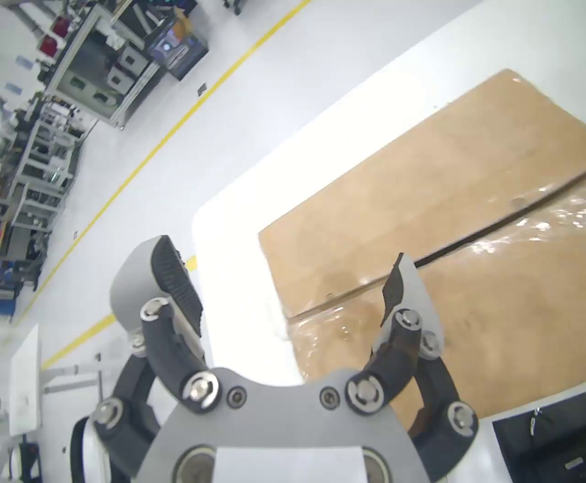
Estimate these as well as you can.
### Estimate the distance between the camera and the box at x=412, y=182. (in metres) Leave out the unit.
0.20

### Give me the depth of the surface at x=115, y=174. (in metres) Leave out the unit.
2.58

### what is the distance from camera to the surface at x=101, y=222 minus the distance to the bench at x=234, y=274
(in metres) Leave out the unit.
1.99

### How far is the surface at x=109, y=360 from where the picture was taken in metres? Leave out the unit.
1.80

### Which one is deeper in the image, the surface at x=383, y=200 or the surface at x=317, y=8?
surface at x=317, y=8

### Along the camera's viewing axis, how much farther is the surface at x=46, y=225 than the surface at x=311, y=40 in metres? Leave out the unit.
2.17

